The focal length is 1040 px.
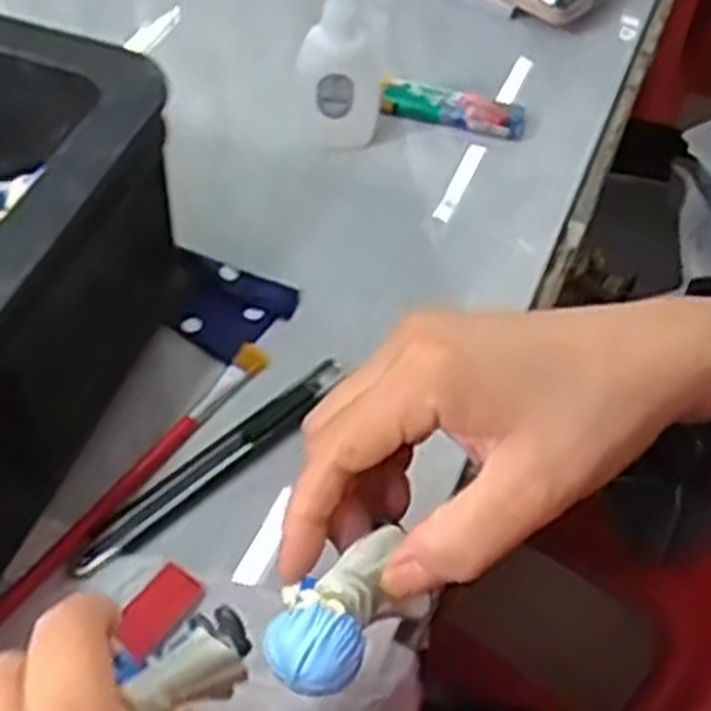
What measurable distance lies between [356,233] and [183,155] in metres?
0.10

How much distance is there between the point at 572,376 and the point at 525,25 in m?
0.28

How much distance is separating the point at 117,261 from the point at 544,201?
0.19 metres

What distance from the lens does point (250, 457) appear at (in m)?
0.40

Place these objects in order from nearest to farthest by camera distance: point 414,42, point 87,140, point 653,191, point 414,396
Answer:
point 414,396 → point 87,140 → point 414,42 → point 653,191

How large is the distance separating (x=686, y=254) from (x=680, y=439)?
1.123 ft

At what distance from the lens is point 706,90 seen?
98.6 centimetres

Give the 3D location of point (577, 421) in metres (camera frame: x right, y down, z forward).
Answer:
(0.063, 0.018, 0.297)

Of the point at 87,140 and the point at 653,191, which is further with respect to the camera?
the point at 653,191

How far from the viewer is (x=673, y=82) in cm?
97.9

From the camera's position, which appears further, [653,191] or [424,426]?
[653,191]

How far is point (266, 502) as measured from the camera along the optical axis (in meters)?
0.39

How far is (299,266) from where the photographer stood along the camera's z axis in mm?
454

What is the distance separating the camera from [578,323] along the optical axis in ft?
1.04

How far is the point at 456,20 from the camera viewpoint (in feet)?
1.78

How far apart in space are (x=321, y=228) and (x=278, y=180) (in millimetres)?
32

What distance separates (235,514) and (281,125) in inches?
7.71

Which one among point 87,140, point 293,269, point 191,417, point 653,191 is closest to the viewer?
point 87,140

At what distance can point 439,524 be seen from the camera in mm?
300

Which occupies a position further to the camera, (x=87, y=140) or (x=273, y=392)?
(x=273, y=392)

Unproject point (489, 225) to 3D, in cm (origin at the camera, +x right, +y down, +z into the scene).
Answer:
(6.1, -5.9, 46.9)

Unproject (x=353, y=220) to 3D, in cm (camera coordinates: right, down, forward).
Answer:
(-0.1, -6.2, 47.4)

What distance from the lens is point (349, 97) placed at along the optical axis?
1.555ft
